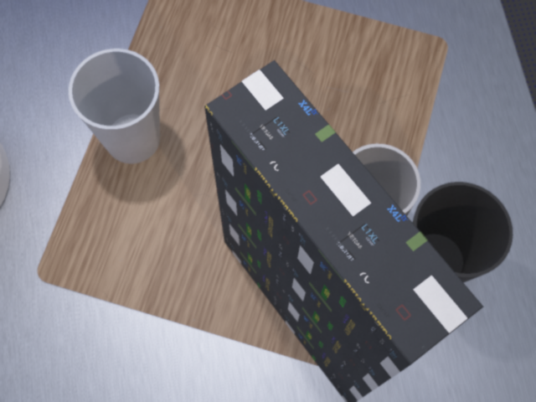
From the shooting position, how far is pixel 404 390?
0.706 m

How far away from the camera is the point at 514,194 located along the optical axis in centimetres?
77.1

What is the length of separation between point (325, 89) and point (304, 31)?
0.073 meters

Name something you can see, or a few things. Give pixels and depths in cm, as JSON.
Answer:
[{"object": "cup", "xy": [118, 101], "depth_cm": 76.4}]

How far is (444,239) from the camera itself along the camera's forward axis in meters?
0.751

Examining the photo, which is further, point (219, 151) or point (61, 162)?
point (61, 162)

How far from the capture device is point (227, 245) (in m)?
0.745

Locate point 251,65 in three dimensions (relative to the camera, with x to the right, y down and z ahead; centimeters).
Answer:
(-1.7, -14.4, 81.5)

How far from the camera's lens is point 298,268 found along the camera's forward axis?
0.519 metres

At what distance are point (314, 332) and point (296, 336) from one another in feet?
0.315

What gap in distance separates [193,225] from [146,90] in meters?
0.140

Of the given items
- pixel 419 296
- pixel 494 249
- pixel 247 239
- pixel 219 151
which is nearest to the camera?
pixel 419 296

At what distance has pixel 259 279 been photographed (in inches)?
27.54

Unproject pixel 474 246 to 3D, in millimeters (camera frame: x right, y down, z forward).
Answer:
(194, 43, 716)

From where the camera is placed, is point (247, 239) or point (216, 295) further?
point (216, 295)

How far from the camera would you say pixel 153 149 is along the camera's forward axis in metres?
0.769

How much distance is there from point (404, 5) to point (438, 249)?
0.282m

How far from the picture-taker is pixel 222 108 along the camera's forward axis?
46.6 cm
